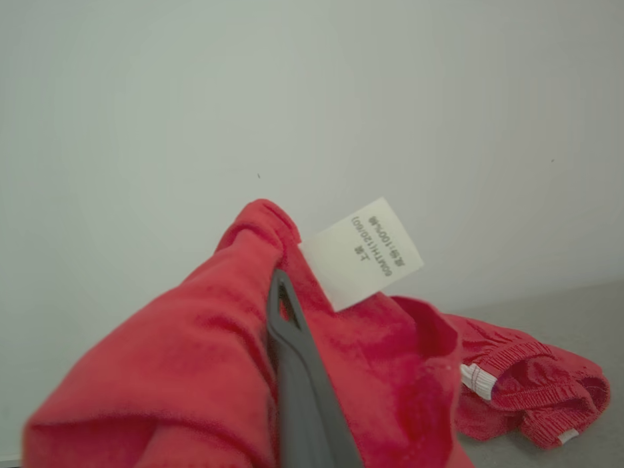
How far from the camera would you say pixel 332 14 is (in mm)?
558

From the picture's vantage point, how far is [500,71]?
0.619 m

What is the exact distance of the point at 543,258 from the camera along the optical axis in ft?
2.323

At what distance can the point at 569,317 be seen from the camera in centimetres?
45.1

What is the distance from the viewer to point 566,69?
0.636m

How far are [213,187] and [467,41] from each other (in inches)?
19.86

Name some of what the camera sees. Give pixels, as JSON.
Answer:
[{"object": "held garment", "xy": [195, 365]}]

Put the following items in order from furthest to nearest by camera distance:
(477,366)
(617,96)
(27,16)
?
1. (617,96)
2. (27,16)
3. (477,366)

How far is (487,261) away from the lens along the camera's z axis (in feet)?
2.269

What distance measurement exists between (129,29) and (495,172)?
68.9cm

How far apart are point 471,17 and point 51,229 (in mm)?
830

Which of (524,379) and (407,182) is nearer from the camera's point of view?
(524,379)

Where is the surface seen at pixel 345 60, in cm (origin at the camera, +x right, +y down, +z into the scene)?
(5.3, -29.3, 57.6)

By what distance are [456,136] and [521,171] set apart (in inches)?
5.83

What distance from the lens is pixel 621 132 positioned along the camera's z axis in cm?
67.7

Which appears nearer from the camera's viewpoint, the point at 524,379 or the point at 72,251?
the point at 524,379

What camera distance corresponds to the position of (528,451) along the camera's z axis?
0.270 meters

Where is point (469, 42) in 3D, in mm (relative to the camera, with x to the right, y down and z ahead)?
(265, -326, 602)
